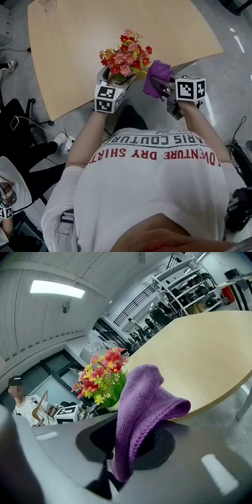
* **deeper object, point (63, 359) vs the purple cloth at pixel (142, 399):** Point (63, 359).
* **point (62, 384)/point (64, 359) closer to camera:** Point (62, 384).
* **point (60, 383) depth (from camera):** 1.84 metres.
